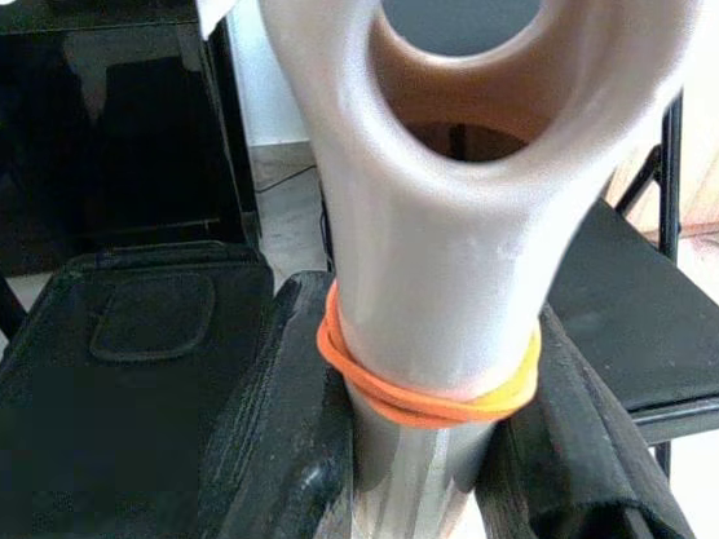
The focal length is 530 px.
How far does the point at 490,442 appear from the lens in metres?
0.069

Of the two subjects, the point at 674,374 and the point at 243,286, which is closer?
the point at 674,374

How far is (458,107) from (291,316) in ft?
0.123

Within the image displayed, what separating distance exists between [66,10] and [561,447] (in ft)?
2.264

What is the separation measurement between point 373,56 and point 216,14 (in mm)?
607

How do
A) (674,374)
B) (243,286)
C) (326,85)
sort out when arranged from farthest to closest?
(243,286) > (674,374) > (326,85)

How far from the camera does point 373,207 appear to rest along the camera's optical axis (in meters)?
0.060

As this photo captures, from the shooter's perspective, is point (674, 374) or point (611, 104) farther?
point (674, 374)

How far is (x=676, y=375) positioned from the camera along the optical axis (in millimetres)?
491

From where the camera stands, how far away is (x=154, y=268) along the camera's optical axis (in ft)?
2.903

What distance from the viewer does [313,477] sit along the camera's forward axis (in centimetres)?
5.6

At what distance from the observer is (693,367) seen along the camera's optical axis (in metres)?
0.498

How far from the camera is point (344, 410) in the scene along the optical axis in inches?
2.50

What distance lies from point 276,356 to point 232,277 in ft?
2.679

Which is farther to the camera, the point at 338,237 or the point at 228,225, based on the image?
the point at 228,225

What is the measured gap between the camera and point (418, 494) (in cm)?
7.5

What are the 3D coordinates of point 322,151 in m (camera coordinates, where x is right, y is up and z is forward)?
(-0.004, 0.014, 0.063)

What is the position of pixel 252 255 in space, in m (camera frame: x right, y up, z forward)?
(-0.182, 0.025, 0.905)

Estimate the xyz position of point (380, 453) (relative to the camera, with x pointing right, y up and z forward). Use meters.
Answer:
(0.003, -0.024, 0.068)

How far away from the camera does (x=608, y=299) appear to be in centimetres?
57.4

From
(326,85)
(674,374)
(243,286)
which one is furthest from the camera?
(243,286)

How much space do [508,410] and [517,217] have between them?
0.073 feet
